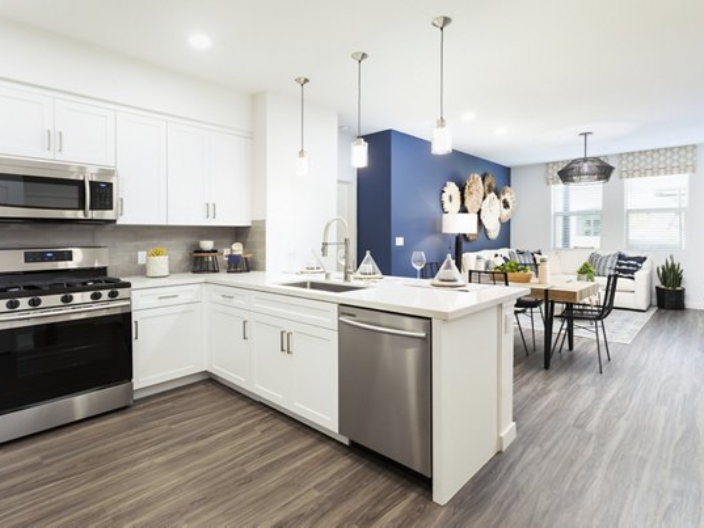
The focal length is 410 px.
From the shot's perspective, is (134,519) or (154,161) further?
(154,161)

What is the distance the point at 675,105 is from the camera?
14.8 ft

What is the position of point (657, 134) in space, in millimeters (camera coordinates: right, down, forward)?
(4350, -1846, 5797)

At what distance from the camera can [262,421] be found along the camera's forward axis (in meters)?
2.82

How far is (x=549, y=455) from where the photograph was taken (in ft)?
7.66

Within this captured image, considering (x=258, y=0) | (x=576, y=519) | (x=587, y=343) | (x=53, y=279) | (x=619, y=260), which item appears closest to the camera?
(x=576, y=519)

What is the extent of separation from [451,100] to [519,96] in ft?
2.26

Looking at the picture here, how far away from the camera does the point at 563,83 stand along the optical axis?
12.7ft

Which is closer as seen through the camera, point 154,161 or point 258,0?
point 258,0

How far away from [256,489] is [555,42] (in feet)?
11.7

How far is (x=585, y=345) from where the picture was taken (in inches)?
180

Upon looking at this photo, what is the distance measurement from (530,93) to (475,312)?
3087 mm

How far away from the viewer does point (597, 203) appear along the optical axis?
303 inches

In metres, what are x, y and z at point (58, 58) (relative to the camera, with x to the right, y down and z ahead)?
(-2.10, -1.48, 2.97)

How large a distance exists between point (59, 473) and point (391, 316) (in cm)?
197

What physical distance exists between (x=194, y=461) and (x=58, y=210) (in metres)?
2.00

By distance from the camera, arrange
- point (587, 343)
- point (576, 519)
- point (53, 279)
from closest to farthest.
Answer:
point (576, 519) < point (53, 279) < point (587, 343)

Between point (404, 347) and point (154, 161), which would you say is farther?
point (154, 161)

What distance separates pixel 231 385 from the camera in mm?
3414

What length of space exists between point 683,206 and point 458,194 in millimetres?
3820

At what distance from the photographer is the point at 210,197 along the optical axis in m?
3.88

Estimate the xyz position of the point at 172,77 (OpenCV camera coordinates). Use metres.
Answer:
(-1.55, -1.61, 3.58)

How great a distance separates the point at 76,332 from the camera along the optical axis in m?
2.77
